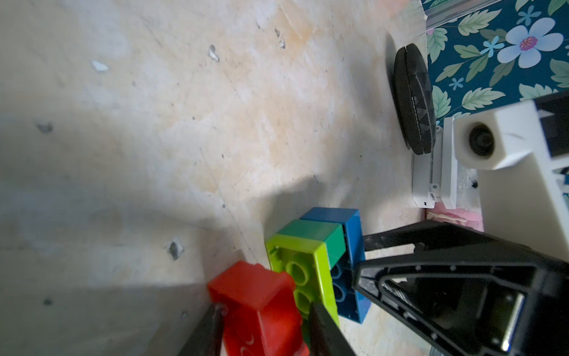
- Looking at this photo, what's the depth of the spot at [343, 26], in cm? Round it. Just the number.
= 21
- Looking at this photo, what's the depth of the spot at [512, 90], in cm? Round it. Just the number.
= 55
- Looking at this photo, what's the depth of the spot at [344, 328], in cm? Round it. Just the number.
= 19
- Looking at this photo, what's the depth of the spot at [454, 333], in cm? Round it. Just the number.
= 13
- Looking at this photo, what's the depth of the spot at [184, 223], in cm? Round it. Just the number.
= 9
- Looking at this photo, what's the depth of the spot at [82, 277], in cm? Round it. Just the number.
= 6
